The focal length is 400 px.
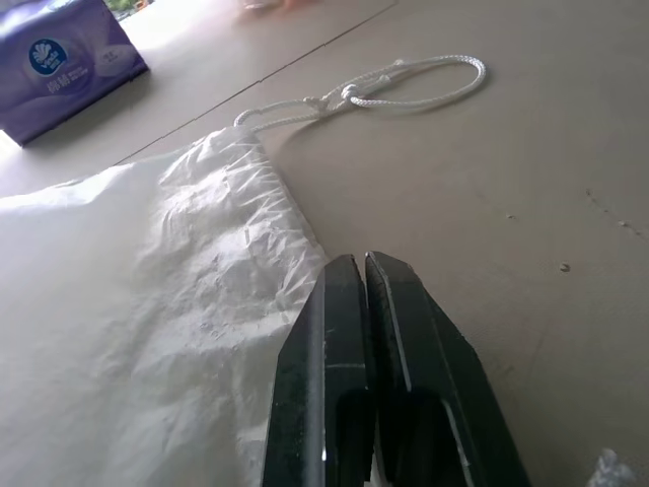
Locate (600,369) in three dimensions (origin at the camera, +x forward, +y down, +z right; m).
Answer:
(0.090, 0.027, 0.061)

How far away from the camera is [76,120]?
1.124 ft

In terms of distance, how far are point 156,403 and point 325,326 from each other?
60 millimetres

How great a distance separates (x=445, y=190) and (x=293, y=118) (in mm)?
99

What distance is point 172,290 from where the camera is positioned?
12.9cm

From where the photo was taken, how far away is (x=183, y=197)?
0.162 metres

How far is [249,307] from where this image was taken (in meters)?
0.112

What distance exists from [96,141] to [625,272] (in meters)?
0.325

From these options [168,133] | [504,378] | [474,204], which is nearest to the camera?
[504,378]

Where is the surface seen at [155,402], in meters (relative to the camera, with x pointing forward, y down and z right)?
(0.101, 0.039, -0.043)

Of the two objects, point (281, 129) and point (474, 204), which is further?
point (281, 129)

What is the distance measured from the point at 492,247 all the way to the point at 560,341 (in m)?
0.033

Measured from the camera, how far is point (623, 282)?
101 mm

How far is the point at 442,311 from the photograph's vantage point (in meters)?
0.071

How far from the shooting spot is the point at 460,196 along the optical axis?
13.5cm

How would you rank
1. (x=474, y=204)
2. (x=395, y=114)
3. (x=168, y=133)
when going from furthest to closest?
1. (x=168, y=133)
2. (x=395, y=114)
3. (x=474, y=204)

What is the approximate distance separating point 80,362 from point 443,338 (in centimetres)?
10.9

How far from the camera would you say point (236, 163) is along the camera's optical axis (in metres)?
0.163

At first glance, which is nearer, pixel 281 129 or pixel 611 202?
pixel 611 202

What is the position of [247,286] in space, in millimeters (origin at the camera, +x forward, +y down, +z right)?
(116, 11, -22)

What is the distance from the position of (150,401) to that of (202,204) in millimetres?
75

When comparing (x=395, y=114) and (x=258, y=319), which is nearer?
(x=258, y=319)

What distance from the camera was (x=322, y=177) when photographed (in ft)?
0.548
